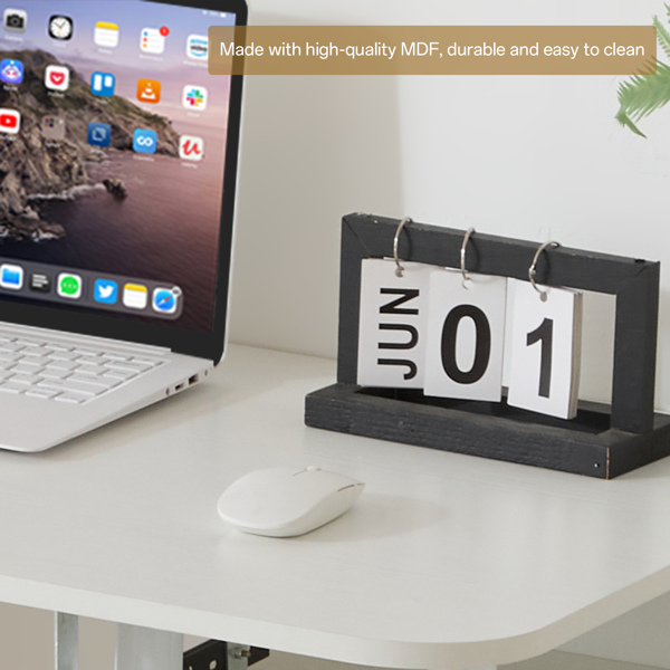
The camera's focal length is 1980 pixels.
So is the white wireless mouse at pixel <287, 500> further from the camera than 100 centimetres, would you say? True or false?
True.
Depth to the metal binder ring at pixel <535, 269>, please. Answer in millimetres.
1511 millimetres or so.
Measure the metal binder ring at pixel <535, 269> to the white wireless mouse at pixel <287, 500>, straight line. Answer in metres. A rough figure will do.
Close to 0.32 metres.
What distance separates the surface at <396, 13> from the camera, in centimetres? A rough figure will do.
Maybe 171 centimetres.
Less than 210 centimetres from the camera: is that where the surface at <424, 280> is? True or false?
True.
